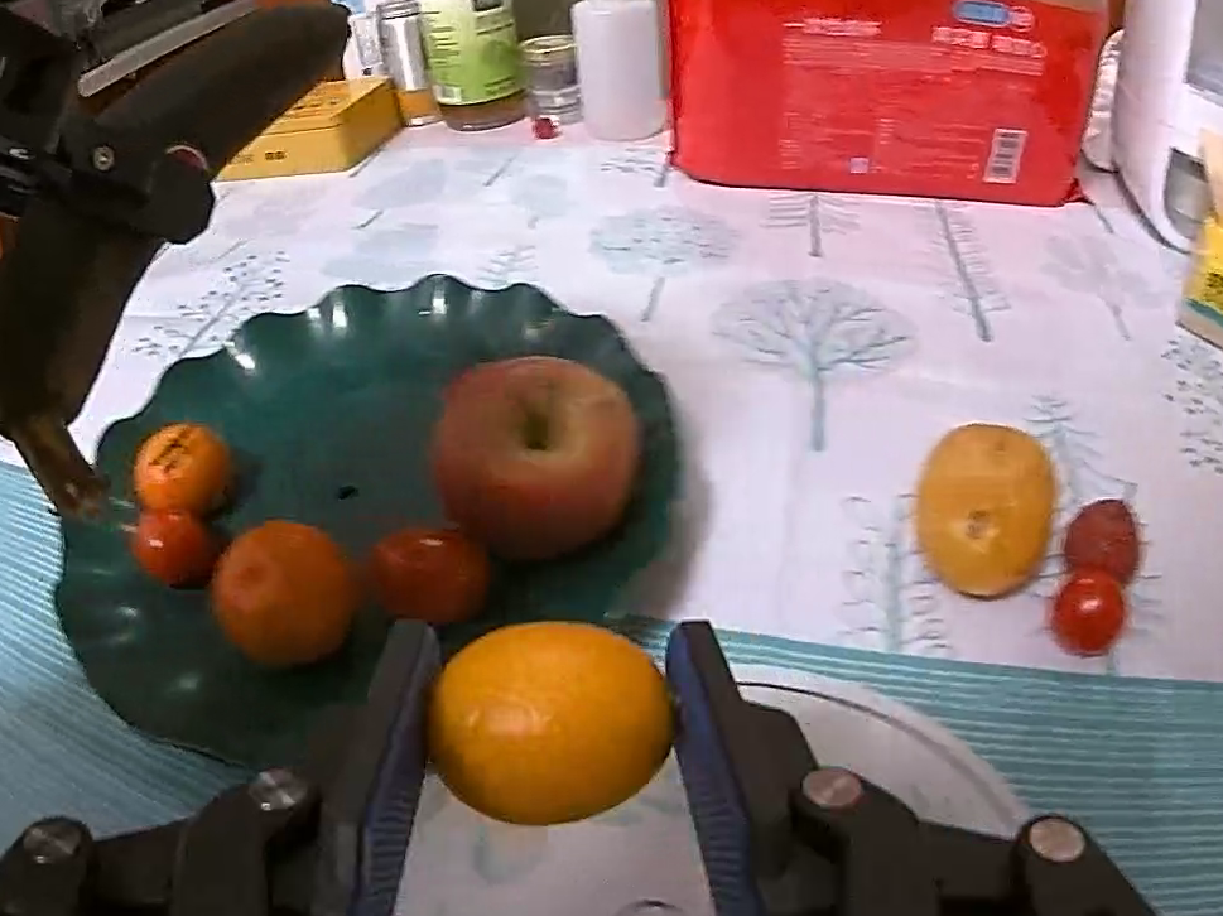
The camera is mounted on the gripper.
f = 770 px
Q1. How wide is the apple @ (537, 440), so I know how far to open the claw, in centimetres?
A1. ~6.3 cm

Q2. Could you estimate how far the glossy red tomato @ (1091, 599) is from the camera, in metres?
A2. ~0.197 m

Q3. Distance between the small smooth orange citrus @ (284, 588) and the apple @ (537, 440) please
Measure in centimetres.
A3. ~8.7 cm

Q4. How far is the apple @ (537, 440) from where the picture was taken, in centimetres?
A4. ~23.1 cm

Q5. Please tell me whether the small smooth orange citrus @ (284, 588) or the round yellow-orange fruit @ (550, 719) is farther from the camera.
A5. the small smooth orange citrus

